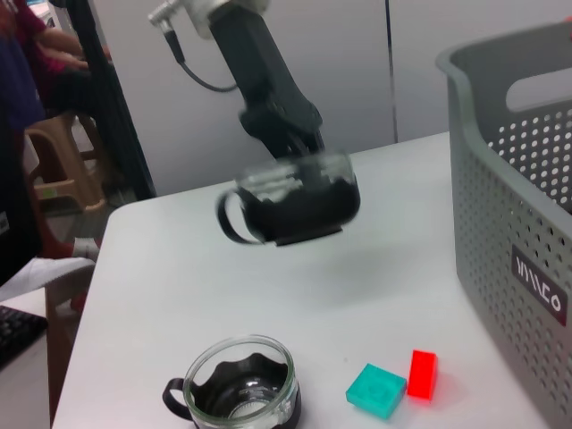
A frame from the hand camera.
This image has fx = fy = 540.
Would moving the gripper rightward in the image take it from the cup handle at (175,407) toward the blue block at (378,389)? Yes.
Drawing a vertical divider line midway between the cup handle and the blue block at (378,389), which side of it is the blue block at (378,389) on, right or left? Right.
